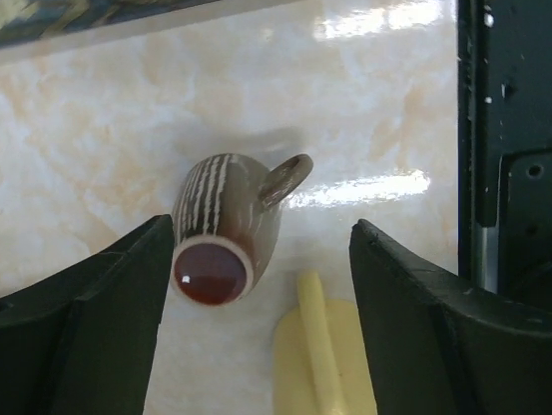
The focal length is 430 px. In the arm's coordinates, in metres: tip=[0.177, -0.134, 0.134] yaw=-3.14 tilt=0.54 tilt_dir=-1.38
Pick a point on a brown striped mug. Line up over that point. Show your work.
Brown striped mug: pixel (226, 224)
Where the gripper would land: (280, 139)
Error right in the image ~ -0.020 m
Error up in the image ~ -0.021 m
Image right, in the arm's axes = (cos(yaw), sin(yaw)) = (cos(-3.14), sin(-3.14)) = (-1.000, -0.002)
Image up, in the arm's axes = (-sin(yaw), cos(yaw)) = (0.002, -1.000)
Move = error right * image right + error up * image up = -0.020 * (-1.000, -0.002) + (-0.021) * (0.002, -1.000) = (0.020, 0.021) m
Goal = tip + move = (0.177, -0.134) + (0.020, 0.021) = (0.197, -0.113) m
Length of the move = sqrt(0.020**2 + 0.021**2) = 0.029 m
Lined up before moving (within 0.02 m)? 0.029 >= 0.02, so no
